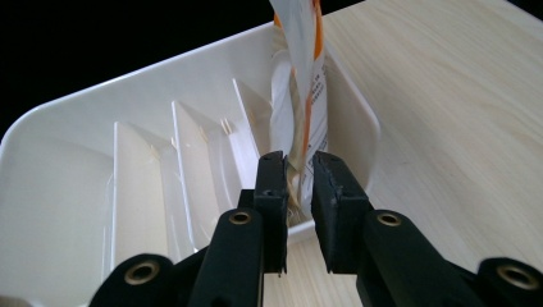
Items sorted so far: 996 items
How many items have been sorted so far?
So far, 996 items have been sorted.
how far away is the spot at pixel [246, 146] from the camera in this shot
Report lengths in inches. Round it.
Maybe 10 inches.
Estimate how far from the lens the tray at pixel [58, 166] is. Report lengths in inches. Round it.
Looks like 9 inches.
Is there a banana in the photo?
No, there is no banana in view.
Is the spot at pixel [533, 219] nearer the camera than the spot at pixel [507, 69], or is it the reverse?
The spot at pixel [533, 219] is in front.
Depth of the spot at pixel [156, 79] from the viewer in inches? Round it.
9 inches, roughly.
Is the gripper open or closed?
Nearly closed, with a narrow gap
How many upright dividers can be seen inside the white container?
Three dividers
